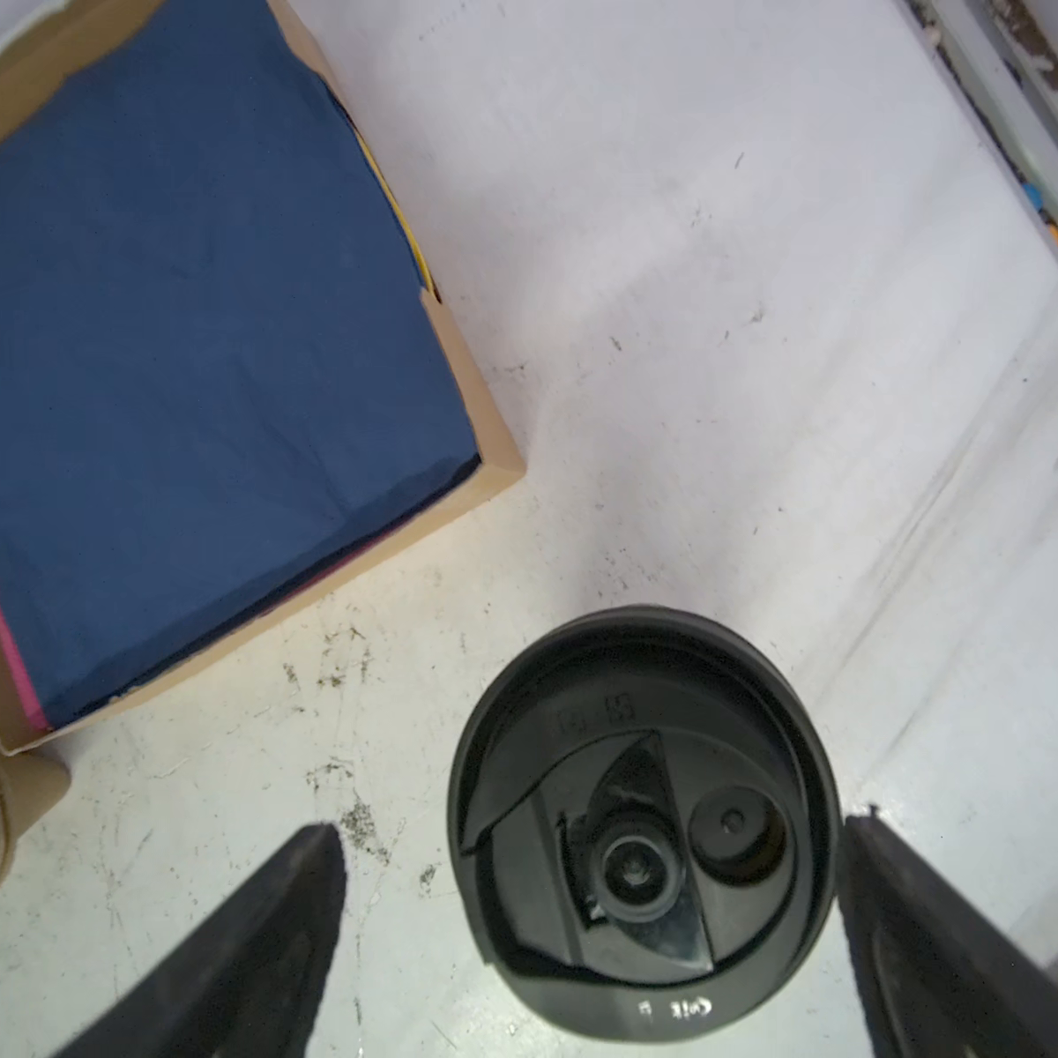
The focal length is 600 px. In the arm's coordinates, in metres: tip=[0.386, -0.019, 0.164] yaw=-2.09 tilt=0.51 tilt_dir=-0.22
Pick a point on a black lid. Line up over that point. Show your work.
Black lid: at (640, 825)
Going straight down, the gripper lands at: (598, 782)
Error right in the image ≈ 0.008 m
Error up in the image ≈ -0.007 m
Image right, in the arm's axes = (cos(yaw), sin(yaw)) = (cos(-2.09), sin(-2.09)) = (-0.496, -0.868)
Image up, in the arm's axes = (-sin(yaw), cos(yaw)) = (0.868, -0.496)
Move = error right × image right + error up × image up = 0.008 × (-0.496, -0.868) + (-0.007) × (0.868, -0.496) = (-0.010, -0.003) m
Target = tip + move = (0.386, -0.019) + (-0.010, -0.003) = (0.376, -0.022) m
Length of the move = √((-0.010)² + (-0.003)²) = 0.010 m
Lined up to begin with (within 0.02 m)? 0.010 < 0.02, so yes
